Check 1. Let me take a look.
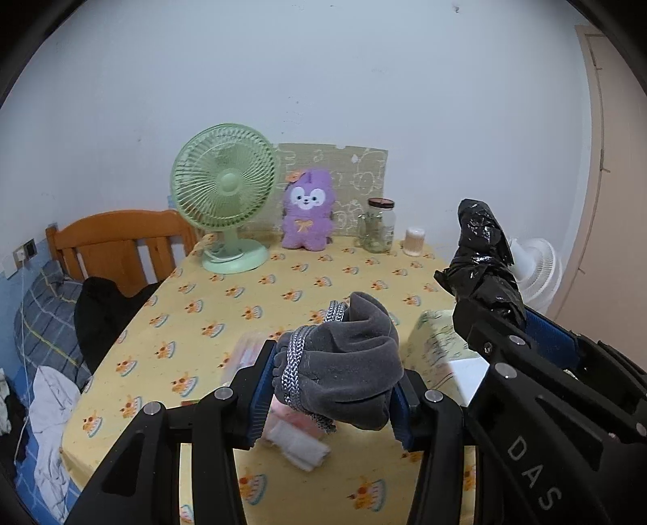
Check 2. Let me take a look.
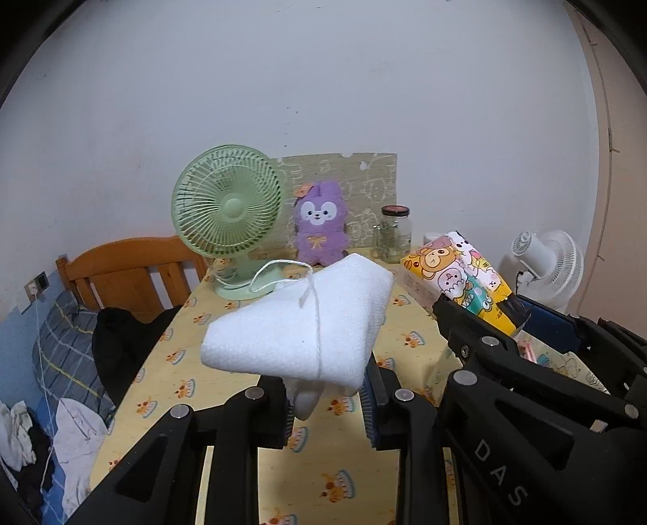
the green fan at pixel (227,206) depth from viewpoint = 15.3 inches
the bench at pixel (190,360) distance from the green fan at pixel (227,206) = 10.7 inches
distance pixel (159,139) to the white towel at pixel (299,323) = 32.1 inches
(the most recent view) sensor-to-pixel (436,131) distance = 22.2 inches
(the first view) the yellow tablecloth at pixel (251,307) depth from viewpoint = 17.1 inches
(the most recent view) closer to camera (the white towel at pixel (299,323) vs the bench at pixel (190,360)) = the white towel
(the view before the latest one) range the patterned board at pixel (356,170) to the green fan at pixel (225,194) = 16.0 inches
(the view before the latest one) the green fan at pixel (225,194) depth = 16.2 inches
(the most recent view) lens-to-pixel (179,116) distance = 20.1 inches
